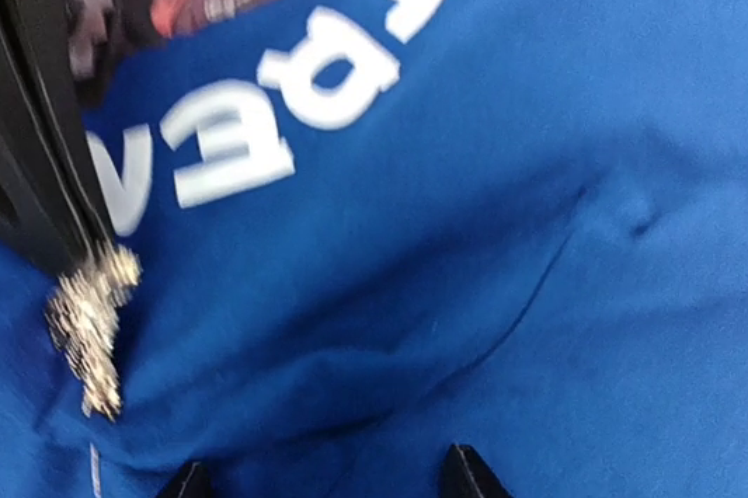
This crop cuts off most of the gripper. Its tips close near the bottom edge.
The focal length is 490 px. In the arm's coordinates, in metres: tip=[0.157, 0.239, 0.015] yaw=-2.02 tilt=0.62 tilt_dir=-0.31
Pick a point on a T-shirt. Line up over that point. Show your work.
T-shirt: at (483, 234)
Spot straight below the gripper: (316, 477)
Error right in the image ~ 0.039 m
Error up in the image ~ 0.054 m
Image right, in the arm's axes = (cos(yaw), sin(yaw)) = (cos(-2.02), sin(-2.02)) = (-0.434, -0.901)
Image up, in the arm's axes = (-sin(yaw), cos(yaw)) = (0.901, -0.434)
Move = error right * image right + error up * image up = 0.039 * (-0.434, -0.901) + 0.054 * (0.901, -0.434) = (0.032, -0.059) m
Target = tip + move = (0.157, 0.239) + (0.032, -0.059) = (0.189, 0.180) m
Distance to move = sqrt(0.032**2 + (-0.059)**2) = 0.067 m
Lined up before moving (within 0.02 m)? 0.067 >= 0.02, so no
